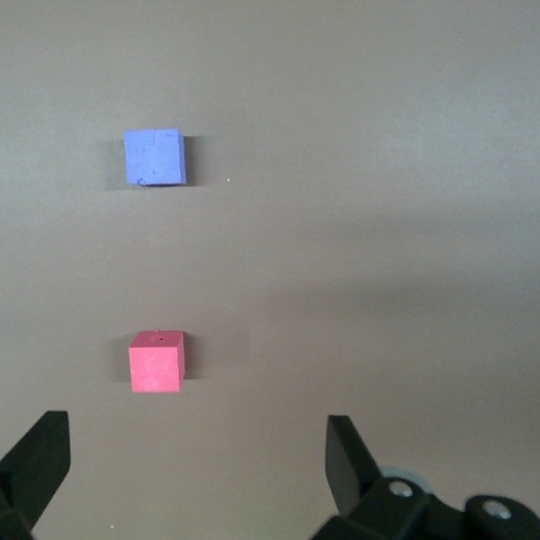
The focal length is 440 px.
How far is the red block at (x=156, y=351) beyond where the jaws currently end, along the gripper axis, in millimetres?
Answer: 360 millimetres.
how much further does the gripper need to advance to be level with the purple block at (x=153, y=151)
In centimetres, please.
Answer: 33.6 centimetres.
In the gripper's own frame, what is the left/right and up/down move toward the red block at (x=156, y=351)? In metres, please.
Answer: Left 0.074 metres, down 0.062 metres.
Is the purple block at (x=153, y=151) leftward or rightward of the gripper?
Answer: Left.
